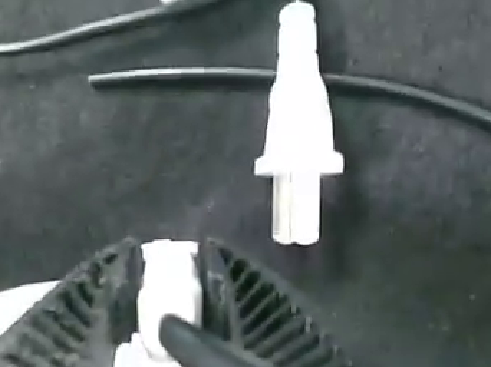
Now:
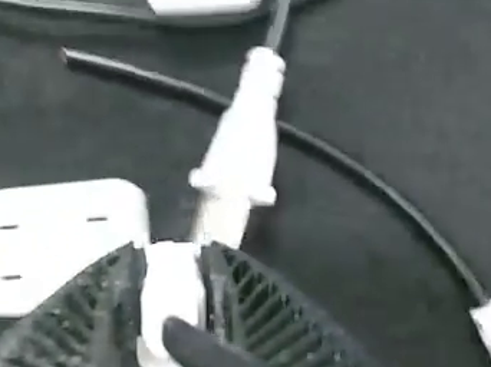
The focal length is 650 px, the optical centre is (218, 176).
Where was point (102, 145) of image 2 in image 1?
[155, 160]
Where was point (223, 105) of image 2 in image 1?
[269, 77]
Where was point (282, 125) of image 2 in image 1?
[333, 78]
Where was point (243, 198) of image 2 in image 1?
[313, 173]
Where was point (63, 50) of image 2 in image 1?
[88, 77]
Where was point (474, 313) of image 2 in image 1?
out of view
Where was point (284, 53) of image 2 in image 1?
out of view
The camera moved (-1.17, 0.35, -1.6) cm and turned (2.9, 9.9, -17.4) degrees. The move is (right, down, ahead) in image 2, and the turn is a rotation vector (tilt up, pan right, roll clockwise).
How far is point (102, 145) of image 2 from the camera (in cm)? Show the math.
Same point in image 1: (155, 160)
Lens distortion: small
Corrected for the turn = (155, 160) rotated by (-2.9, -9.9, 17.4) degrees = (43, 157)
Parallax in x = 43 - 102 = -59 px
Pixels from centre = 43 - 218 = -175 px
Depth = (focal length * move right - pixels from centre * move ahead) / parallax = (650 * (-1.17) - (-175) * (-1.6)) / (-59) = (-760.5 - 280) / (-59) = -1040.5 / (-59) = 17.6 cm
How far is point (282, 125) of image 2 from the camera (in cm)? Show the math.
Same point in image 1: (333, 78)
Lens distortion: small
Corrected for the turn = (333, 78) rotated by (-2.9, -9.9, 17.4) degrees = (239, 134)
Parallax in x = 239 - 282 = -43 px
Pixels from centre = 239 - 218 = 21 px
Depth = (focal length * move right - pixels from centre * move ahead) / parallax = (650 * (-1.17) - 21 * (-1.6)) / (-43) = (-760.5 - (-33.6)) / (-43) = -726.9 / (-43) = 16.9 cm
